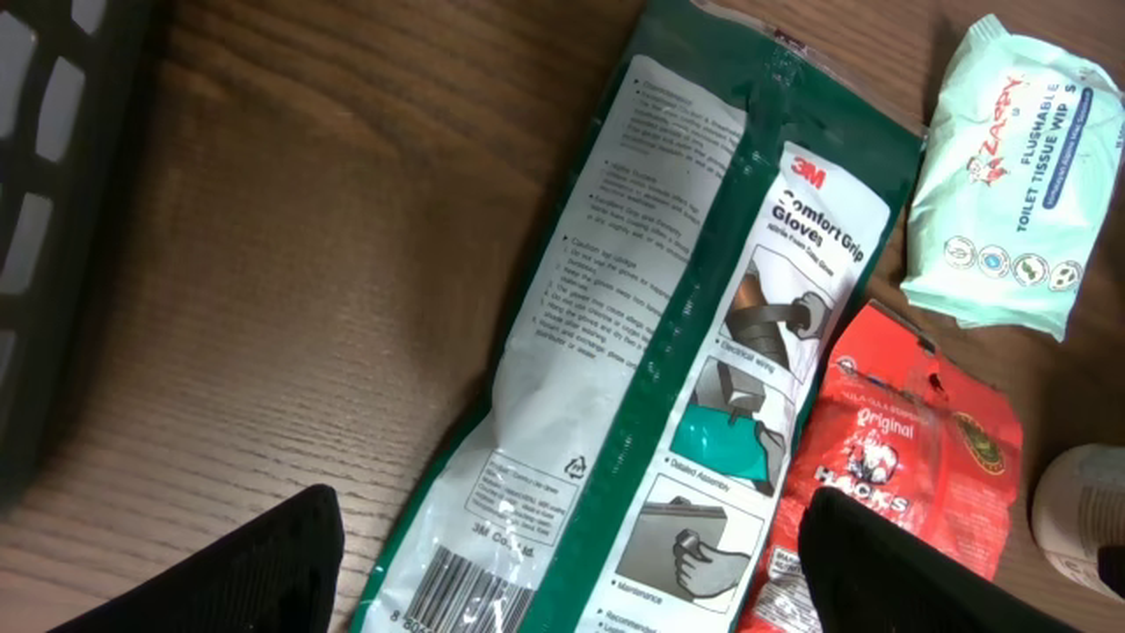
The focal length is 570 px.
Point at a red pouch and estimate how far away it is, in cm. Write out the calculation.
Pixel: (897, 466)
Endpoints: (793, 463), (1006, 536)
Size in the image = √((1006 - 793)² + (536 - 463)²) = 225 px
Physical size ≈ 9.2 cm
Depth = focal length × physical size / size in the image = 570 × 9.2 / 225 = 23.3 cm
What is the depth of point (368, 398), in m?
0.212
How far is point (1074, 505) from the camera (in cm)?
25.4
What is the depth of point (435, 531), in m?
0.188
